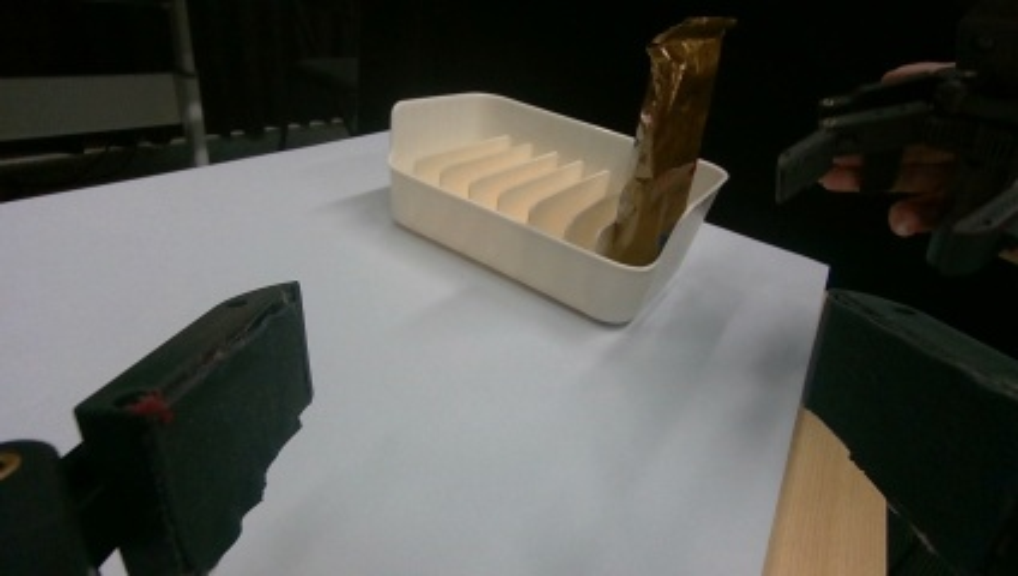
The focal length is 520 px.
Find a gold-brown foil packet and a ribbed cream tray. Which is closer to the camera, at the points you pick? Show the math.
Gold-brown foil packet: at (666, 162), depth ≈ 29.7 cm
Ribbed cream tray: at (510, 174), depth ≈ 38.6 cm
Comparison: 29.7 < 38.6
Closer to the camera: gold-brown foil packet
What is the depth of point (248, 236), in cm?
36.5
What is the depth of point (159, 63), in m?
1.74
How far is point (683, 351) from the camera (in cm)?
33.6
